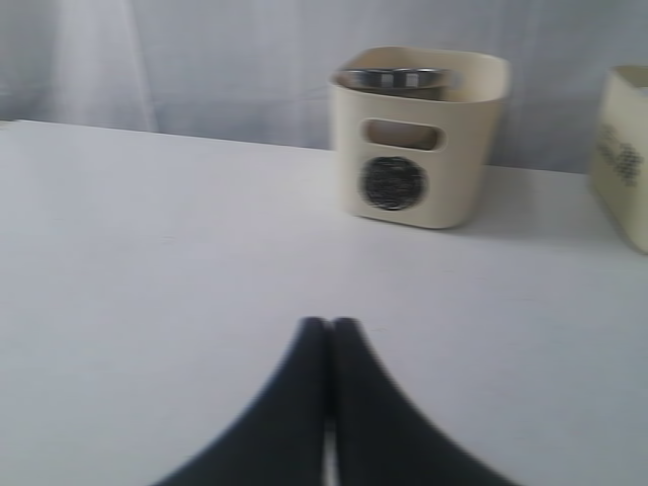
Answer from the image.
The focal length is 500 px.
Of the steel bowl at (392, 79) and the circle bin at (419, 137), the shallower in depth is the circle bin.
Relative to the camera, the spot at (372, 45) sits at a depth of 783 mm.
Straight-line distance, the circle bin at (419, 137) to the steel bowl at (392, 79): 147 mm.
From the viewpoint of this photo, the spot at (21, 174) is 704 mm away.
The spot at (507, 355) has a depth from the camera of 409 mm.
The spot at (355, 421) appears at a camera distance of 76 mm.
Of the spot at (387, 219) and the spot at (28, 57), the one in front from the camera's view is the spot at (387, 219).
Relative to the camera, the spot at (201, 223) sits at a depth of 591 mm.
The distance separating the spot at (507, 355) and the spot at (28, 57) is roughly 960 mm.
